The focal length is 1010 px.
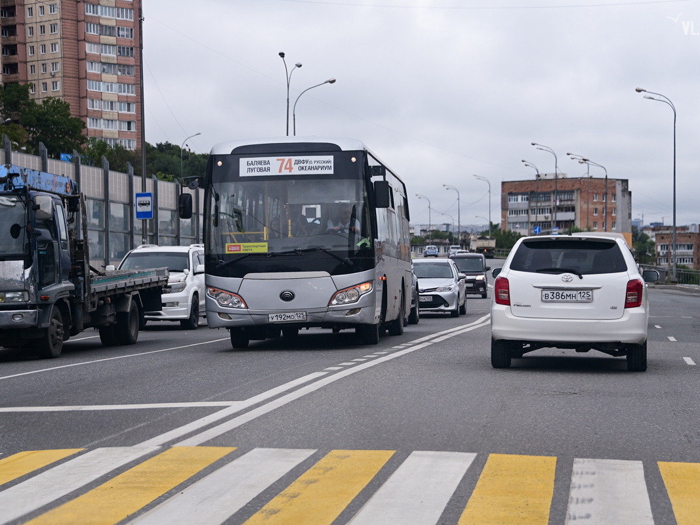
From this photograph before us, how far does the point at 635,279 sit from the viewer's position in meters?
11.6

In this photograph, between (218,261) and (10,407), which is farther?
(218,261)

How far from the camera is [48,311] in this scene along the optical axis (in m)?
15.0

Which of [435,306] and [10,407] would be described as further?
[435,306]

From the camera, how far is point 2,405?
31.4ft

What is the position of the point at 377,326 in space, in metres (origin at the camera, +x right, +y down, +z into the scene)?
(0.47, 1.09, 17.21)

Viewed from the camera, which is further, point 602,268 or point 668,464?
point 602,268

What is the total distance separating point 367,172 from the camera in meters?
16.3

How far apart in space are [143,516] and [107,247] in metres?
33.6

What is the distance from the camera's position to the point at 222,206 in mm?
16069

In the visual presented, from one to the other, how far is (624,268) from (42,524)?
831 centimetres

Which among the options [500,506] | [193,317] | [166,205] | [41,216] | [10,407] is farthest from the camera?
[166,205]

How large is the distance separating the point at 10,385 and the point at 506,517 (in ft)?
25.9

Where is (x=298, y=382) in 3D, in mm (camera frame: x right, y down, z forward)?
(-553, 1286, 10819)

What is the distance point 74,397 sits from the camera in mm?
10022

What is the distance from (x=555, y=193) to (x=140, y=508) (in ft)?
221

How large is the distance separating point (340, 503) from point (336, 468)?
0.88 metres

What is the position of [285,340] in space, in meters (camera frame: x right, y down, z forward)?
(-1.21, 1.47, 19.12)

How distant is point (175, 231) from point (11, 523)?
133ft

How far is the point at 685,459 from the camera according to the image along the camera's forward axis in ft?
21.8

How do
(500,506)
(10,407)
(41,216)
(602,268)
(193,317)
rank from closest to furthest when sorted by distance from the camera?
(500,506), (10,407), (602,268), (41,216), (193,317)

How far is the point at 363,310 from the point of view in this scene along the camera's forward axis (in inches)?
626

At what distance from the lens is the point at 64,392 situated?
1049cm
